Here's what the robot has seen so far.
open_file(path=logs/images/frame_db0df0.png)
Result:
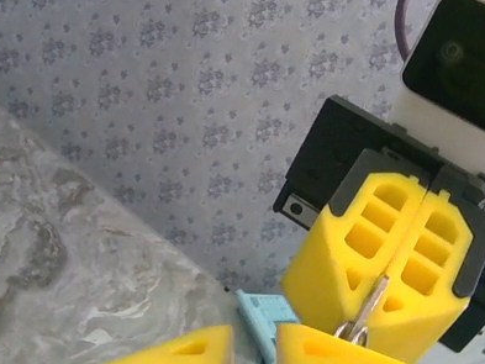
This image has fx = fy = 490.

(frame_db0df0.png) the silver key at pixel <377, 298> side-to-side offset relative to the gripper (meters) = right by 0.034
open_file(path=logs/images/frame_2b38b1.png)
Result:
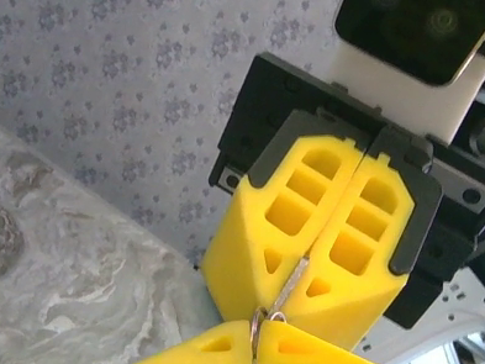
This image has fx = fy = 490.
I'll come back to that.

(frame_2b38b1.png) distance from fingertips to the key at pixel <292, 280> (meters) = 0.026
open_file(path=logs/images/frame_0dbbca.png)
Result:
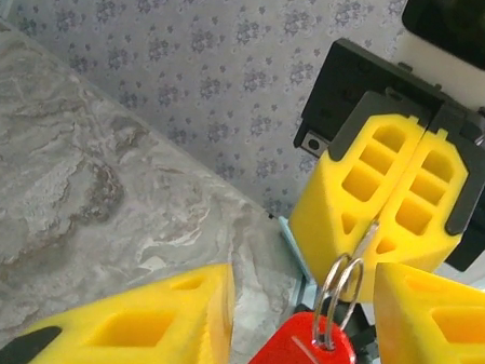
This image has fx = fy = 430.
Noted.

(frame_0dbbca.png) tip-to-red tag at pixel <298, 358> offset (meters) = left by 0.001, down by 0.037, forward by 0.009
